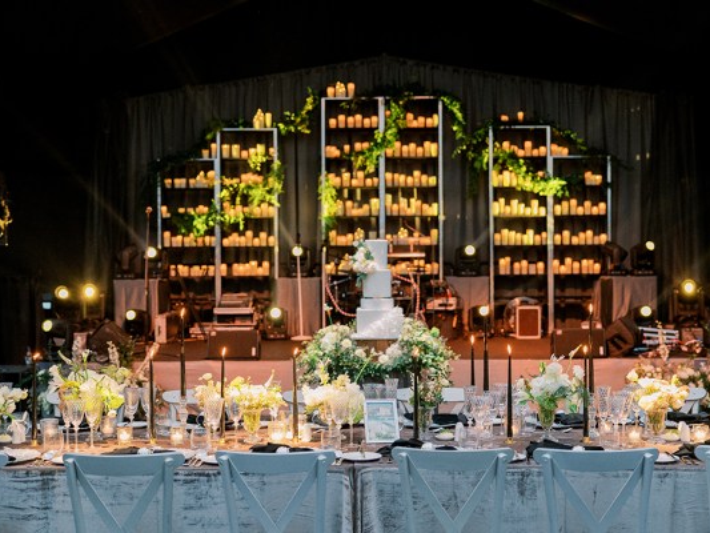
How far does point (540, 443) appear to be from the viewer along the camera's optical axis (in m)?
4.44

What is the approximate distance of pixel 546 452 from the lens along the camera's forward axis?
3856mm

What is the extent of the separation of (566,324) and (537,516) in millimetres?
9454

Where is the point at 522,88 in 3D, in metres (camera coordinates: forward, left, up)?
(13.94, -2.06, 2.18)

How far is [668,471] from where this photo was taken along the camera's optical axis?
418 centimetres

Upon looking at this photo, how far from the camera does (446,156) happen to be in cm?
1389

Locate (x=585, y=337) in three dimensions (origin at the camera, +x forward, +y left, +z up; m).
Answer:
(10.56, -2.14, -0.66)

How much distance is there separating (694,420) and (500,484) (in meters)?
1.62

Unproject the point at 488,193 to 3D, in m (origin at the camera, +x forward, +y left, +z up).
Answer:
(13.79, -1.62, 0.88)

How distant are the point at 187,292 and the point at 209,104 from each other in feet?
8.44

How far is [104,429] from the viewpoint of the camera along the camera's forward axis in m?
4.88

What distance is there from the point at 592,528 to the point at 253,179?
983 centimetres

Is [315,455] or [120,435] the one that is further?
[120,435]

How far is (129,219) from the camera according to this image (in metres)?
13.6

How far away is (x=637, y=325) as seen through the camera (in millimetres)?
11203

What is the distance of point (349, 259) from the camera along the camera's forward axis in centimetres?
831

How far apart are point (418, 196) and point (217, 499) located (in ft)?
32.2

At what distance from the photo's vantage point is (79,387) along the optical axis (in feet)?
15.6

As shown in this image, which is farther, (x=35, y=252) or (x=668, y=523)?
(x=35, y=252)

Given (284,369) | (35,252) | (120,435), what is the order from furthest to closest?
(35,252)
(284,369)
(120,435)

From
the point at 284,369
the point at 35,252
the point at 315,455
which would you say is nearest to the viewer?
the point at 315,455

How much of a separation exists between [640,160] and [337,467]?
10.4 meters
